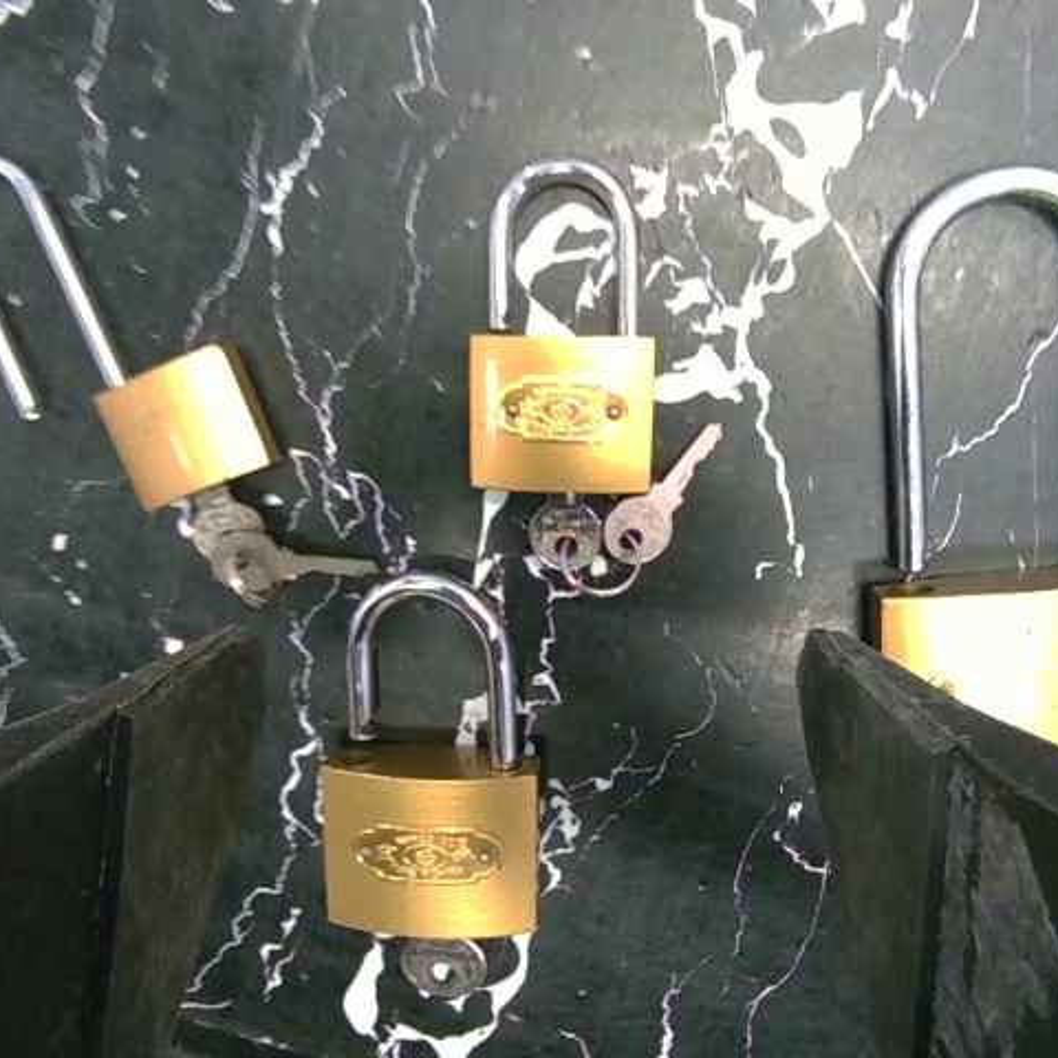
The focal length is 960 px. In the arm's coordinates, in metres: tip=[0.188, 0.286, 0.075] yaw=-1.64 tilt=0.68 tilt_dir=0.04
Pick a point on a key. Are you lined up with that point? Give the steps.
Key: at (635, 534)
Going straight down, the gripper lands at: (557, 571)
Gap right in the picture ≈ 0.016 m
Gap up in the picture ≈ 0.008 m
Picture right, in the arm's axes = (cos(yaw), sin(yaw)) = (cos(-1.64), sin(-1.64)) = (-0.069, -0.998)
Picture up, in the arm's axes = (-sin(yaw), cos(yaw)) = (0.998, -0.069)
Move = gap right × picture right + gap up × picture up = 0.016 × (-0.069, -0.998) + 0.008 × (0.998, -0.069) = (0.007, -0.017) m
New position = tip + move = (0.188, 0.286) + (0.007, -0.017) = (0.195, 0.269) m
Distance to move = √(0.007² + (-0.017)²) = 0.018 m
Lined up (within 0.02 m)? 0.018 < 0.02, so yes
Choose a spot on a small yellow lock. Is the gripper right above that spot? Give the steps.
Small yellow lock: at (558, 386)
Going straight down, the gripper lands at: (557, 571)
Gap right in the picture ≈ 0.001 m
Gap up in the picture ≈ 0.039 m
Picture right, in the arm's axes = (cos(yaw), sin(yaw)) = (cos(-1.64), sin(-1.64)) = (-0.069, -0.998)
Picture up, in the arm's axes = (-sin(yaw), cos(yaw)) = (0.998, -0.069)
Move = gap right × picture right + gap up × picture up = 0.001 × (-0.069, -0.998) + 0.039 × (0.998, -0.069) = (0.039, -0.004) m
New position = tip + move = (0.188, 0.286) + (0.039, -0.004) = (0.227, 0.282) m
Distance to move = √(0.039² + (-0.004)²) = 0.039 m
Lined up (within 0.02 m)? 0.039 ≥ 0.02, so no
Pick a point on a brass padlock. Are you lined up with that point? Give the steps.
Brass padlock: at (1032, 640)
Going straight down, the gripper lands at: (557, 571)
Gap right in the picture ≈ 0.096 m
Gap up in the picture ≈ -0.010 m
Picture right, in the arm's axes = (cos(yaw), sin(yaw)) = (cos(-1.64), sin(-1.64)) = (-0.069, -0.998)
Picture up, in the arm's axes = (-sin(yaw), cos(yaw)) = (0.998, -0.069)
Move = gap right × picture right + gap up × picture up = 0.096 × (-0.069, -0.998) + (-0.010) × (0.998, -0.069) = (-0.017, -0.095) m
New position = tip + move = (0.188, 0.286) + (-0.017, -0.095) = (0.171, 0.191) m
Distance to move = √((-0.017)² + (-0.095)²) = 0.097 m
Lined up (within 0.02 m)? 0.097 ≥ 0.02, so no
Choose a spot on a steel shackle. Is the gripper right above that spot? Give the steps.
Steel shackle: at (415, 585)
Going straight down, the gripper lands at: (557, 571)
Gap right in the picture ≈ -0.030 m
Gap up in the picture ≈ -0.003 m
Picture right, in the arm's axes = (cos(yaw), sin(yaw)) = (cos(-1.64), sin(-1.64)) = (-0.069, -0.998)
Picture up, in the arm's axes = (-sin(yaw), cos(yaw)) = (0.998, -0.069)
Move = gap right × picture right + gap up × picture up = -0.030 × (-0.069, -0.998) + (-0.003) × (0.998, -0.069) = (-0.001, 0.030) m
New position = tip + move = (0.188, 0.286) + (-0.001, 0.030) = (0.187, 0.316) m
Distance to move = √((-0.001)² + 0.030²) = 0.030 m
Lined up (within 0.02 m)? 0.030 ≥ 0.02, so no
